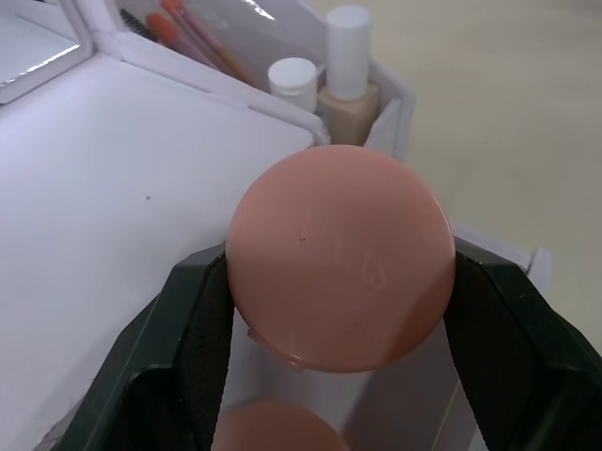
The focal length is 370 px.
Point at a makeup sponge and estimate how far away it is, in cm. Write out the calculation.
Location: (341, 253)
Endpoints: (227, 258), (453, 258)
Span in the image = 453 - 227 = 226 px
True span ≈ 5.2 cm
Depth = focal length * true span / span in the image = 370 * 5.2 / 226 = 8.5 cm
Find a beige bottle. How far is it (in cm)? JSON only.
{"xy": [350, 101], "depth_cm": 22.1}
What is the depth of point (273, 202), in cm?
8.9
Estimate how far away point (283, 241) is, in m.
0.086
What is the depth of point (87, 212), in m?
0.122
